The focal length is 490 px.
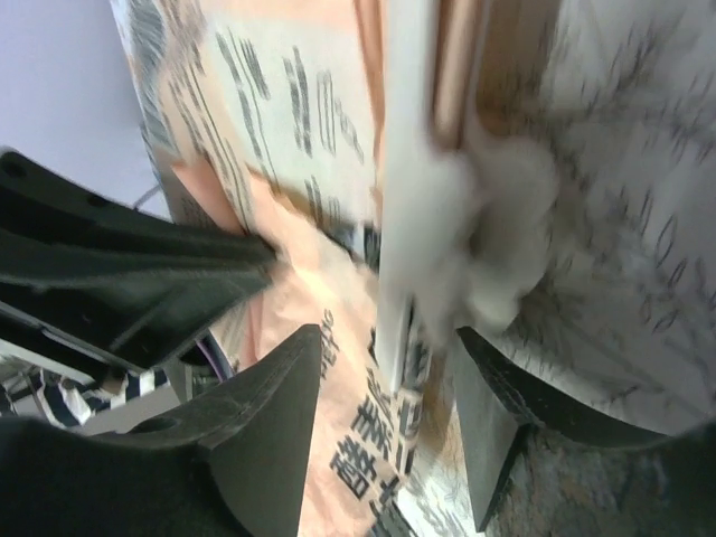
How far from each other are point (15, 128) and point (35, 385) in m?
0.429

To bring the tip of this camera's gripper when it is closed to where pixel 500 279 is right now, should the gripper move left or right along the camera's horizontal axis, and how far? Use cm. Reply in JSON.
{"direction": "right", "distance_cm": 2.9}

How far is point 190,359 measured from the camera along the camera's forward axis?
2.726 feet

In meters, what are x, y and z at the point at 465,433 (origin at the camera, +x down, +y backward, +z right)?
(0.042, -0.121, 0.028)

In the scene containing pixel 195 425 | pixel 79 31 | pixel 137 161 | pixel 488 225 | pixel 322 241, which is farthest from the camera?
pixel 137 161

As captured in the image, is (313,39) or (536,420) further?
(313,39)

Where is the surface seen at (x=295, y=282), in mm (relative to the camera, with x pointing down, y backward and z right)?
(6, -217, -27)

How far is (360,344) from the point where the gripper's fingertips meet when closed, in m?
0.040

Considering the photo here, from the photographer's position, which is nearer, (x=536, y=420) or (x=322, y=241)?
(x=536, y=420)

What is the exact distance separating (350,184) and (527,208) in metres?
0.061

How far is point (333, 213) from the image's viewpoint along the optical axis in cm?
16.8

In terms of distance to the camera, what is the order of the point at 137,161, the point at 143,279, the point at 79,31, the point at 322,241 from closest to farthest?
the point at 322,241 → the point at 143,279 → the point at 79,31 → the point at 137,161

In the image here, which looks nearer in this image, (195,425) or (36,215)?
(195,425)

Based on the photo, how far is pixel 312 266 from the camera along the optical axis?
0.195 m

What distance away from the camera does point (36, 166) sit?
214 millimetres

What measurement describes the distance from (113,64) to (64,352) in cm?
56.0

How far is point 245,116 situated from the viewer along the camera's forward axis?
0.541 feet

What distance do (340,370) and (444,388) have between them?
5.2 cm

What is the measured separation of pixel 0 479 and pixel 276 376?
0.218 feet

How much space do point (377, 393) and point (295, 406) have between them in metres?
0.085

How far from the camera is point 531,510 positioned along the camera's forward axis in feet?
0.214

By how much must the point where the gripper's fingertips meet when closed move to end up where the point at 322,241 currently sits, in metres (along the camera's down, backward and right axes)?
(-0.030, -0.027, -0.021)

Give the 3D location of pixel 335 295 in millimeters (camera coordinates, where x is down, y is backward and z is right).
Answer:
(11, -192, -9)

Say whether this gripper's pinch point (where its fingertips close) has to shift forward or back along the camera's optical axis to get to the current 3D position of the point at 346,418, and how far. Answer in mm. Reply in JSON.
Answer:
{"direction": "forward", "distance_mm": 69}

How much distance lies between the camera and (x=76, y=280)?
19.4cm

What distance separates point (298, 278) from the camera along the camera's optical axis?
0.699 feet

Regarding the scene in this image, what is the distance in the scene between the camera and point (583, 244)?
105 millimetres
